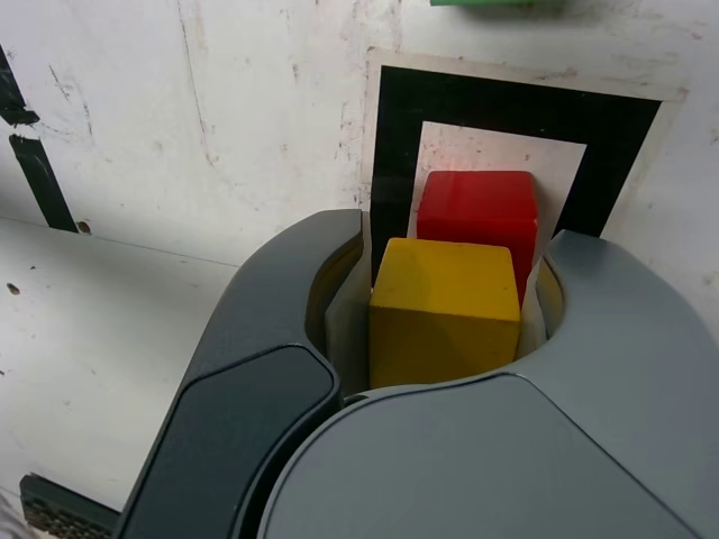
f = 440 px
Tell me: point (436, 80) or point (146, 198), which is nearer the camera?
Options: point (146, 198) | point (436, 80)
point (436, 80)
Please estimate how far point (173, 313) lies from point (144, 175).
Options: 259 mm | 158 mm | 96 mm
96 mm
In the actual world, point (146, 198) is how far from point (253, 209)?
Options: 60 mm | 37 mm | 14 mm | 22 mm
60 mm
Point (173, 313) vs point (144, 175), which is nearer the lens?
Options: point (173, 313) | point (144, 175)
point (144, 175)
